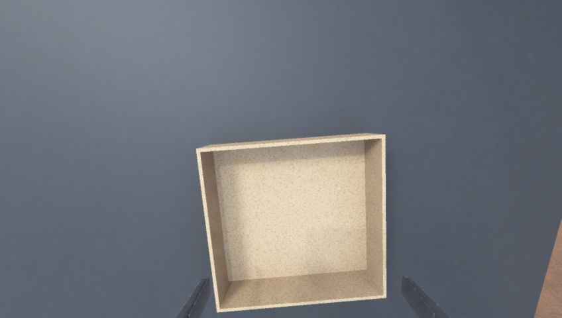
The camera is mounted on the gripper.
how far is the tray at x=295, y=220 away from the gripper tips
9.0 centimetres
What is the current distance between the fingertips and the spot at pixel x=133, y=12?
22.8 centimetres
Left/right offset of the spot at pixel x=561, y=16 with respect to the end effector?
right: 21.8 centimetres
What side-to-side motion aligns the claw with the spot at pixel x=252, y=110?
left: 3.7 centimetres
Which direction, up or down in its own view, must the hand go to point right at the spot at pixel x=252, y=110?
up
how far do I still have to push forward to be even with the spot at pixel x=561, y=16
9.8 centimetres
